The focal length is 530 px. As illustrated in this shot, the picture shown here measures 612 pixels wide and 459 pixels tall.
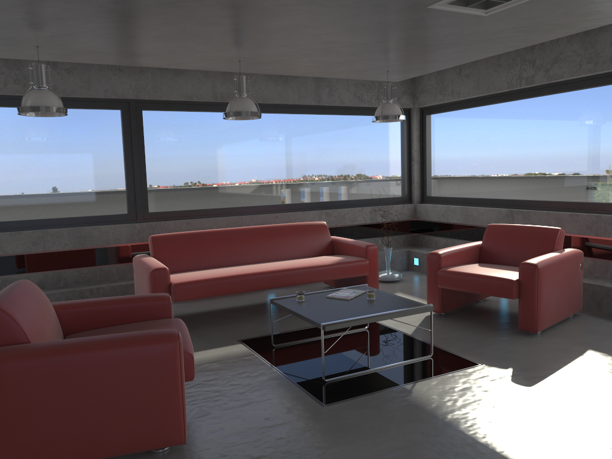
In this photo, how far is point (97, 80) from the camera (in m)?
6.13

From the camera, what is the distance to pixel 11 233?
5847mm

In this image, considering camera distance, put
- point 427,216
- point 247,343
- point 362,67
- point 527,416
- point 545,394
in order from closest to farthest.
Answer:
1. point 527,416
2. point 545,394
3. point 247,343
4. point 362,67
5. point 427,216

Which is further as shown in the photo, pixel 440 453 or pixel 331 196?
pixel 331 196

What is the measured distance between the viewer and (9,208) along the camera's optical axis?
19.5ft

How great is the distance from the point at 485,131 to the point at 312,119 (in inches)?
94.2

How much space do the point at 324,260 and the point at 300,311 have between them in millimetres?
1782

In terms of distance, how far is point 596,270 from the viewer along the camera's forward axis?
575cm

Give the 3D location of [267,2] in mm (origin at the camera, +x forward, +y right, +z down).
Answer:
(3489, -254, -1497)

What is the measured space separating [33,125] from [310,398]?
15.0 feet

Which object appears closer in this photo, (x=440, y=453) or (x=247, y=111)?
(x=440, y=453)

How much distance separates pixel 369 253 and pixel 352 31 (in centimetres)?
262

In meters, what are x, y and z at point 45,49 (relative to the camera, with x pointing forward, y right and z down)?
(4.55, -2.24, -1.55)

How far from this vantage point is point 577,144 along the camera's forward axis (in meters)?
6.03

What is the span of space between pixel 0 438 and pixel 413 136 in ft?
22.8

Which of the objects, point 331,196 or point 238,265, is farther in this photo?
point 331,196

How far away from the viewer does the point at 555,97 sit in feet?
20.5

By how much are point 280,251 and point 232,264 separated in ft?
2.05

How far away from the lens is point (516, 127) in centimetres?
676

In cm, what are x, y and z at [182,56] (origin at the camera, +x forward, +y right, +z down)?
(499, -116, -163)

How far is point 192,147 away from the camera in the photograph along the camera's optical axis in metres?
6.84

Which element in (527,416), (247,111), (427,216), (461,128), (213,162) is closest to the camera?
(527,416)

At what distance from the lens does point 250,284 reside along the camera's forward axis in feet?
17.6
